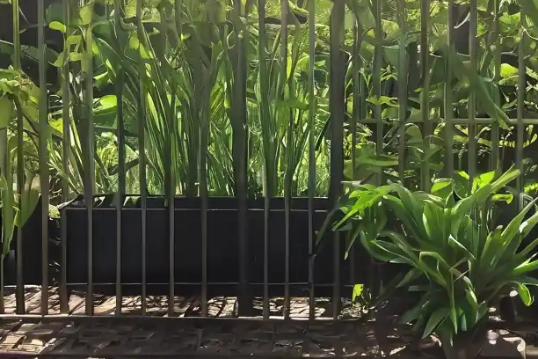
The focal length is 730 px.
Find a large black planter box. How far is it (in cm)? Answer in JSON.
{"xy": [192, 246], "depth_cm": 173.7}
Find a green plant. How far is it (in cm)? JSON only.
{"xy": [452, 249], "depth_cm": 155.8}
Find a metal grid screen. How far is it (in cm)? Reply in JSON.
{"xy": [249, 36], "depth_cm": 167.5}
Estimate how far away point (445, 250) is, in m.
1.556
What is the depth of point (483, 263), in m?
1.550
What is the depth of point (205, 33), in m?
1.650
